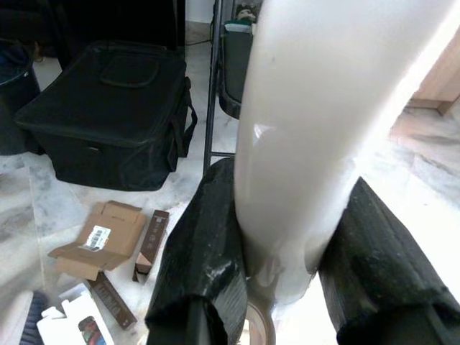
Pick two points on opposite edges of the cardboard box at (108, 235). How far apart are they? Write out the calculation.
Real size ≈ 24.4 cm
Endpoints: (70, 275), (135, 208)
Size in pixels = √((135 − 70)² + (275 − 208)²) = 93 px
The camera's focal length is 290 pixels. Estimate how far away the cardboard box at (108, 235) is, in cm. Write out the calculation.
Depth = focal length × real size ÷ size in pixels = 290 × 24.4 ÷ 93 = 76.1 cm
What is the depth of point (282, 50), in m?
0.065
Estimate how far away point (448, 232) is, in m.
0.952
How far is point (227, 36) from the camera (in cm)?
79.0
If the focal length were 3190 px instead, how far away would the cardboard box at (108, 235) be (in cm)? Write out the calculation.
Depth = focal length × real size ÷ size in pixels = 3190 × 24.4 ÷ 93 = 836.9 cm
